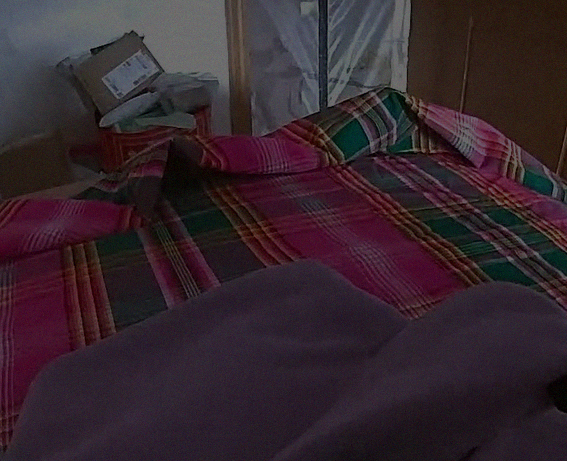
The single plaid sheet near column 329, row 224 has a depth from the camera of 41.9 cm.
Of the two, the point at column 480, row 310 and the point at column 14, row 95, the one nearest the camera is the point at column 480, row 310.
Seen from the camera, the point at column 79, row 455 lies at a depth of 17.1 cm.
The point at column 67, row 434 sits 18.9 cm from the camera.
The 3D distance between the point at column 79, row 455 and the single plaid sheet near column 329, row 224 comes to 29.1 cm.
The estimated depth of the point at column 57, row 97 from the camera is 125.4 cm.
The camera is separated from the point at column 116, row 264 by 36.1 cm.
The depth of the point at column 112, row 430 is 18.6 cm.
